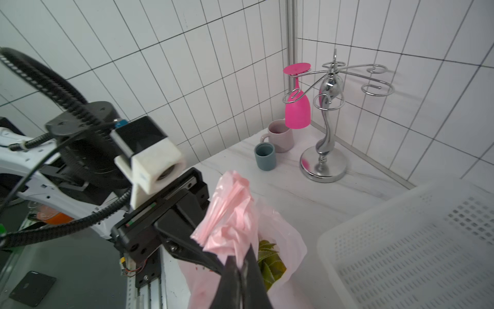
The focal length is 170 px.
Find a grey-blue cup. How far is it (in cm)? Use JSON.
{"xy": [264, 156], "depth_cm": 59.6}
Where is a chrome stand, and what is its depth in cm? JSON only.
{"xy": [325, 149], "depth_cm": 53.8}
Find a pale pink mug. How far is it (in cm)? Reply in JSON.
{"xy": [279, 135], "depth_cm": 63.8}
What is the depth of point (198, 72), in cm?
61.2
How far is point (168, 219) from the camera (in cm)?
16.4
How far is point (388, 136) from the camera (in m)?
0.503
